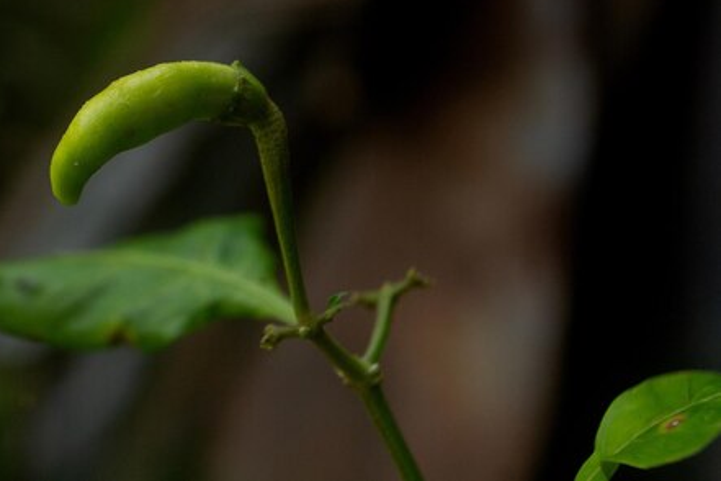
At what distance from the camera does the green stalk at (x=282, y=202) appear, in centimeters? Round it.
approx. 21 cm
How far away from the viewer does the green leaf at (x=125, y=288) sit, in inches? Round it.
approx. 11 in
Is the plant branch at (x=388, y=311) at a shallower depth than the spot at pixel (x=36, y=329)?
yes
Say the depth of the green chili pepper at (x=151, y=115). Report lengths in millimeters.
approx. 201 mm
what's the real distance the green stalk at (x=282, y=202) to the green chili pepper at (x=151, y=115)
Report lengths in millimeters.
approx. 21 mm
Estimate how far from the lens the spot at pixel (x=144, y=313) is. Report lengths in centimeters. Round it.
approx. 28 cm
